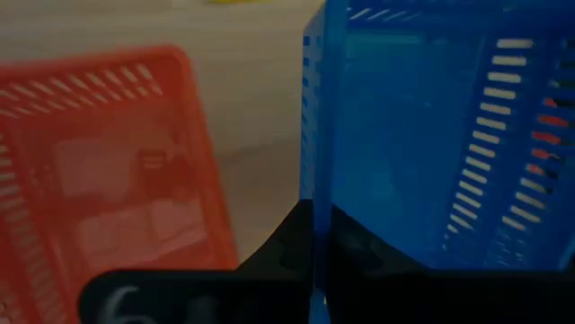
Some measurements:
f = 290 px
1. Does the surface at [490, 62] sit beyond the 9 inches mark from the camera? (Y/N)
N
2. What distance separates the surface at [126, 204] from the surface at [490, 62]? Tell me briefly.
Roughly 9.2 inches.
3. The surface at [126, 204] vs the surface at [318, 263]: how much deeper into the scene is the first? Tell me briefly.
by 3.7 inches
